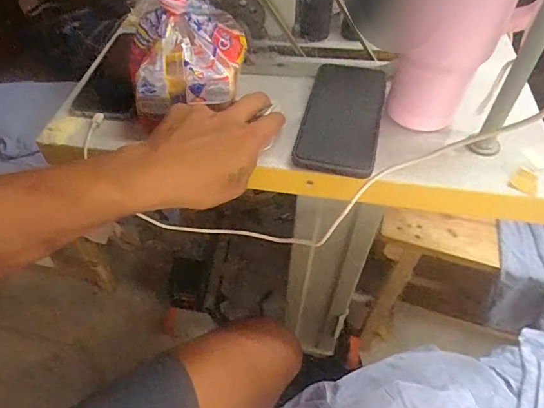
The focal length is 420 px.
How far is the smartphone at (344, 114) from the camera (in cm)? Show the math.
Opposite edges: (347, 65), (330, 173)
Actual span parallel to the image plane ≈ 12.0 cm
Span in the image = √((347 - 330)² + (173 - 65)²) = 109 px
Distance = focal length × actual span / span in the image = 420 × 12.0 / 109 = 46.2 cm
